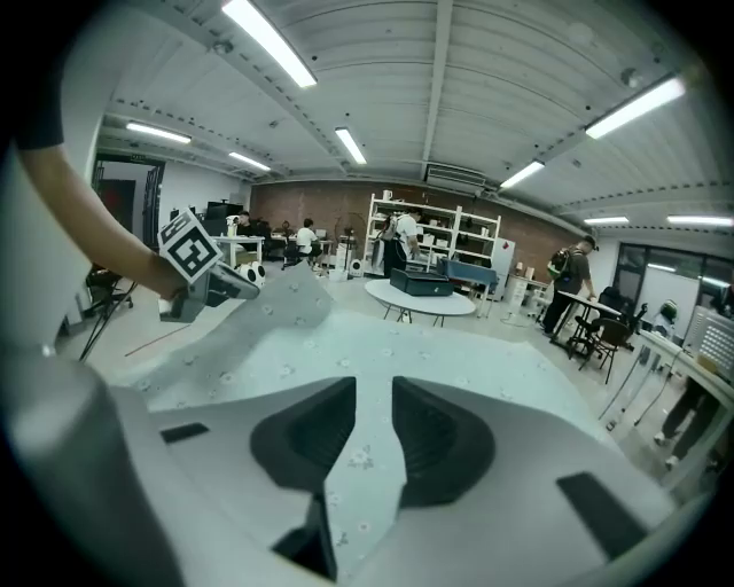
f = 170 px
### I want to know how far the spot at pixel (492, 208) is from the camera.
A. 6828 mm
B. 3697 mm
B

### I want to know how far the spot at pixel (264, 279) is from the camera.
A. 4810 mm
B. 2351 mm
B

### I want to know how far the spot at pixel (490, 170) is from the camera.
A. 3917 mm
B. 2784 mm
B

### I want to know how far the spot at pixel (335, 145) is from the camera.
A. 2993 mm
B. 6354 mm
A

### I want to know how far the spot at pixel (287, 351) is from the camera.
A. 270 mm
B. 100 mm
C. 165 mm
A

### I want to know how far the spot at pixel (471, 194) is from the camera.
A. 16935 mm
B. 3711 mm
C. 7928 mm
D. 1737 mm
B

